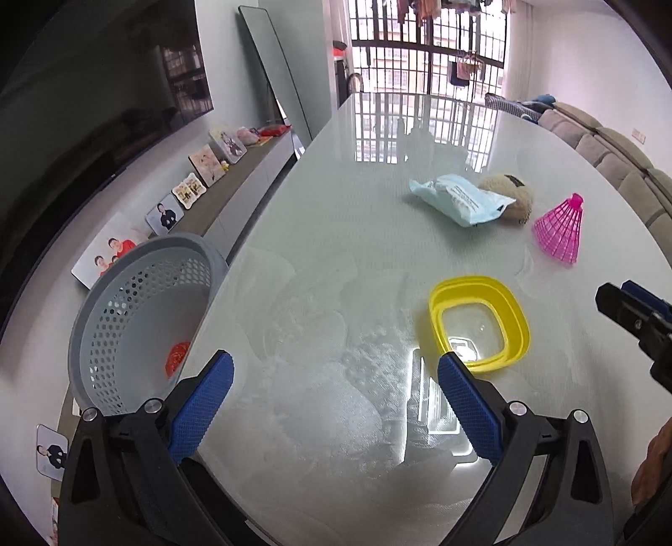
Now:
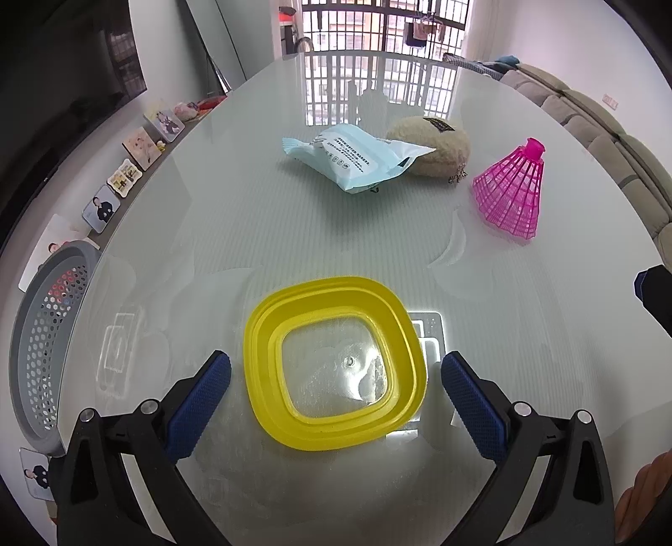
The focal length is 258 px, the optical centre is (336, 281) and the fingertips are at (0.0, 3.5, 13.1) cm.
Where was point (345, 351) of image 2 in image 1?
[477, 325]
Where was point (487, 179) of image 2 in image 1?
[545, 222]
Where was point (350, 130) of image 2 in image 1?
[460, 180]
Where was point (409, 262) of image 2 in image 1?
[503, 274]
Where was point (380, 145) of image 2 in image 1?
[482, 194]
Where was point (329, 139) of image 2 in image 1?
[449, 186]
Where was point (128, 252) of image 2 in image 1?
[277, 249]
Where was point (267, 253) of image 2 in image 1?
[413, 261]
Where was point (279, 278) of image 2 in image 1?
[426, 278]
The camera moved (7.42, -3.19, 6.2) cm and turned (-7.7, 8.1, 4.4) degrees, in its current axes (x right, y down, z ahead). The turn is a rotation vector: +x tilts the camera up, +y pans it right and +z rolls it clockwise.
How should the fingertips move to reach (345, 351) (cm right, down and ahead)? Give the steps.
In image 1: (477, 325)
Lens distortion: too large to triangulate
Estimated depth ≈ 11.8 cm
Right of the camera = (x - centre x) × depth / focal length = (345 - 336) × 11.8 / 258 = 0.4 cm
Down from the camera = (y - centre y) × depth / focal length = (351 - 281) × 11.8 / 258 = 3.2 cm
From the fingertips = (right, down, depth) - fingertips = (0.4, 3.2, 11.8) - (0.0, 3.5, 13.1) = (0.4, -0.3, -1.3) cm
Is that point where the fingertips would close? yes
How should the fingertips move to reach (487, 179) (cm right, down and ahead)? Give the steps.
In image 1: (545, 222)
Lens distortion: too large to triangulate
Estimated depth ≈ 16.3 cm
Right of the camera ≈ 11.7 cm
Down from the camera ≈ -7.8 cm
From the fingertips = (right, down, depth) - fingertips = (11.7, -7.8, 16.3) - (0.0, 3.5, 13.1) = (11.7, -11.3, 3.2) cm
Is that point where the fingertips would close? no
